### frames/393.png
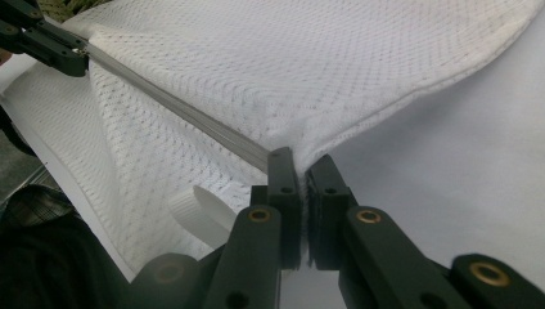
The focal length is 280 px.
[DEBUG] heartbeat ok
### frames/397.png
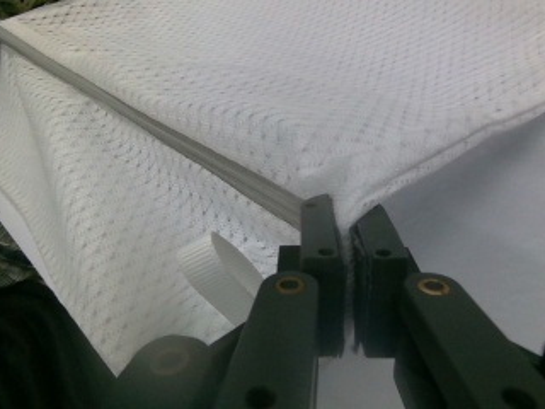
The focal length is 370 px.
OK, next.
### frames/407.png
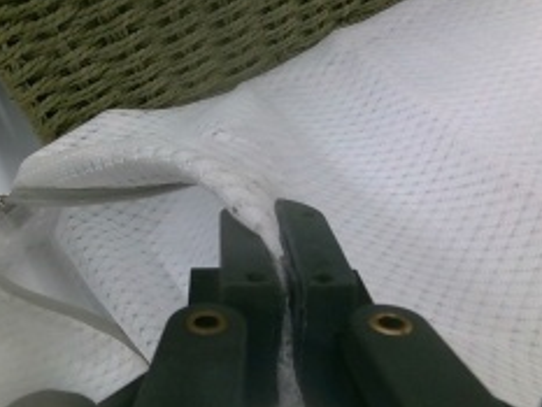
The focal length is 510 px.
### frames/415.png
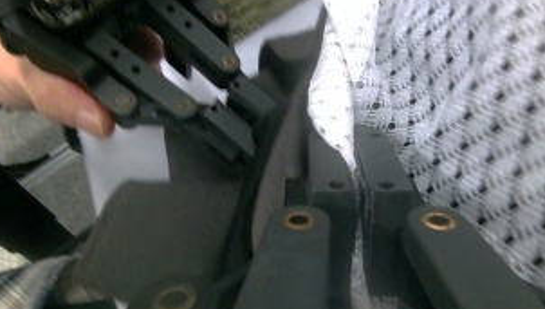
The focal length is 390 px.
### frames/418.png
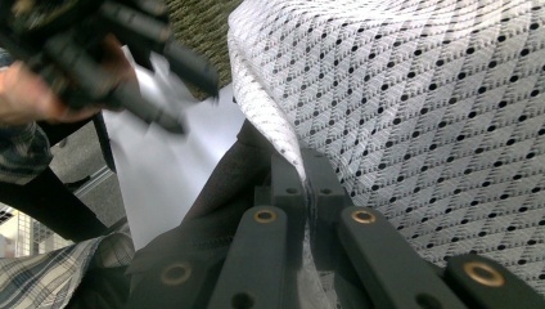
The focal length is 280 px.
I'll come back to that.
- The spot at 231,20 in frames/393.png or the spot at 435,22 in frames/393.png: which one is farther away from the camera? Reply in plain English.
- Between the spot at 231,20 in frames/393.png and the spot at 435,22 in frames/393.png, the more distant from the lens is the spot at 231,20 in frames/393.png.
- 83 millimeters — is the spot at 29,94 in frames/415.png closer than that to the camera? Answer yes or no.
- no
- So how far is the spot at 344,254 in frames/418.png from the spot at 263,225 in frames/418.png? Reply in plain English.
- The estimated distance from the spot at 263,225 in frames/418.png to the spot at 344,254 in frames/418.png is 22 millimeters.
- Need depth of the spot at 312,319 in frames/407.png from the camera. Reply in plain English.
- Along the camera's viewing axis, the spot at 312,319 in frames/407.png is 80 millimeters out.
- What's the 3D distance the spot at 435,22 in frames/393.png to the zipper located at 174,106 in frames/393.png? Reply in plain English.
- The vector from the spot at 435,22 in frames/393.png to the zipper located at 174,106 in frames/393.png has a length of 196 millimeters.
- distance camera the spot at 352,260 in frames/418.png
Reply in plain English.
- The distance from the camera to the spot at 352,260 in frames/418.png comes out to 62 millimeters.
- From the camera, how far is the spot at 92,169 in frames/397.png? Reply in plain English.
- Measured from the camera, the spot at 92,169 in frames/397.png is 202 millimeters away.
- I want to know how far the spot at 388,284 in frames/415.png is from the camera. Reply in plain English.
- From where the picture was taken, the spot at 388,284 in frames/415.png is about 80 millimeters away.
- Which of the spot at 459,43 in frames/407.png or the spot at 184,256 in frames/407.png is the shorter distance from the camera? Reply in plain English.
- Of the spot at 459,43 in frames/407.png and the spot at 184,256 in frames/407.png, nearest the camera position is the spot at 184,256 in frames/407.png.
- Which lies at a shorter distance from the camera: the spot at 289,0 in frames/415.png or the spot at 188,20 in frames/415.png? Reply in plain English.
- Comparing how far the spot at 289,0 in frames/415.png and the spot at 188,20 in frames/415.png are from the camera, the nearer is the spot at 188,20 in frames/415.png.
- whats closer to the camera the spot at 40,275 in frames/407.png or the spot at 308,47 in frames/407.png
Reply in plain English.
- Between the spot at 40,275 in frames/407.png and the spot at 308,47 in frames/407.png, the one that comes first in depth is the spot at 40,275 in frames/407.png.
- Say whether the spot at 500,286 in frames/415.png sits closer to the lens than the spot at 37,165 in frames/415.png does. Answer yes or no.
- yes
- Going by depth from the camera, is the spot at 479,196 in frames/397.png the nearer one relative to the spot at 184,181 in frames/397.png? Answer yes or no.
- yes
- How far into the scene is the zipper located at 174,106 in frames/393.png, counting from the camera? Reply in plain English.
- The distance from the camera to the zipper located at 174,106 in frames/393.png is 174 millimeters.
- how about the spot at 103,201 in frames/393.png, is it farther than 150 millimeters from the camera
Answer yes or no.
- yes
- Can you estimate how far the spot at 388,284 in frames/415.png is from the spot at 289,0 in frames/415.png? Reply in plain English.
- The spot at 289,0 in frames/415.png and the spot at 388,284 in frames/415.png sit about 259 millimeters from each other.
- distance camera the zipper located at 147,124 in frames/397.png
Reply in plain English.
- From the lens, the zipper located at 147,124 in frames/397.png is about 201 millimeters away.
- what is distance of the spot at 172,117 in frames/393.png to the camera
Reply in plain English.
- The spot at 172,117 in frames/393.png is at a depth of 175 millimeters.
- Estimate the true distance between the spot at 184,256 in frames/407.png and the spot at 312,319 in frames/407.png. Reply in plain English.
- As the crow flies, the spot at 184,256 in frames/407.png to the spot at 312,319 in frames/407.png is 150 millimeters.
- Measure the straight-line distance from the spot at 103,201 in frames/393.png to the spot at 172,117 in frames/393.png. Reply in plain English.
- The direct distance between the spot at 103,201 in frames/393.png and the spot at 172,117 in frames/393.png works out to 79 millimeters.
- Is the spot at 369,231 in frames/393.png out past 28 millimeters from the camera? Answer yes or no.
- yes
